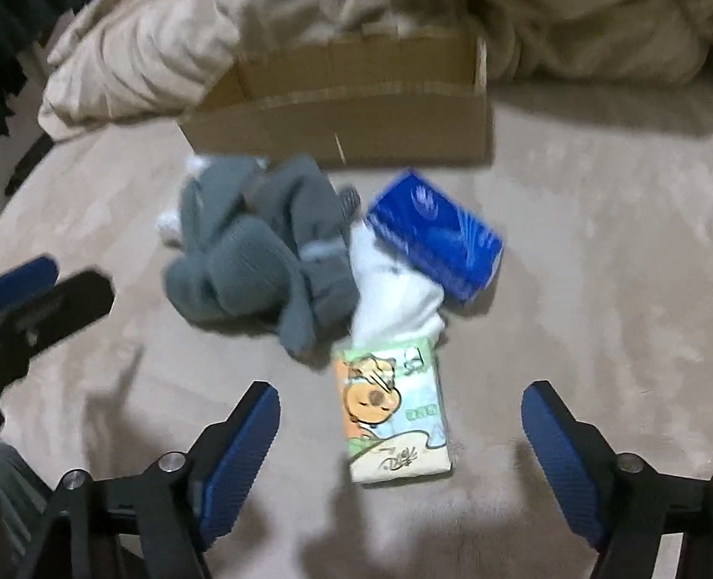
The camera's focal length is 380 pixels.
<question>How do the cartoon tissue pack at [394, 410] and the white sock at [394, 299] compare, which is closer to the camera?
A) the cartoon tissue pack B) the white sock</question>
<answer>A</answer>
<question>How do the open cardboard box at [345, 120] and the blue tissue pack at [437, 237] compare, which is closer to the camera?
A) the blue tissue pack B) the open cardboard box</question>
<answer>A</answer>
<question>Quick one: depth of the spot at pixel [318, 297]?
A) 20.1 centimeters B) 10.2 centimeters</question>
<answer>A</answer>
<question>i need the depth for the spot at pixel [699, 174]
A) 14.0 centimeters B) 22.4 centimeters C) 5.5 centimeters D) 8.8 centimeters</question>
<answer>B</answer>
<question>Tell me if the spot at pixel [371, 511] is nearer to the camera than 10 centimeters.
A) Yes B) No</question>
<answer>B</answer>
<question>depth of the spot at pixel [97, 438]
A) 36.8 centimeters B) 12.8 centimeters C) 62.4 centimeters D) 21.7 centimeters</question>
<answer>D</answer>
